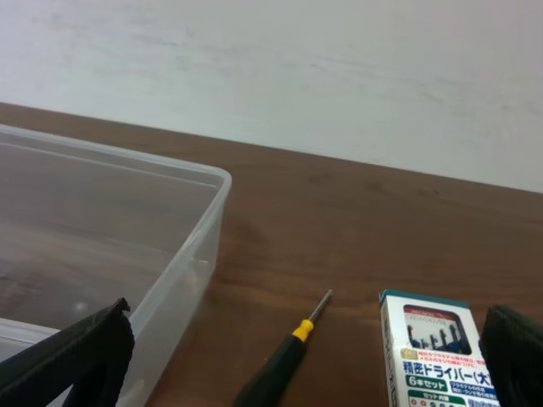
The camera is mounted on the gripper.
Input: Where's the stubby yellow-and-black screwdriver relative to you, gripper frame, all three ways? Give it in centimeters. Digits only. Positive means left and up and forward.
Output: +1.4, -14.7, +12.5
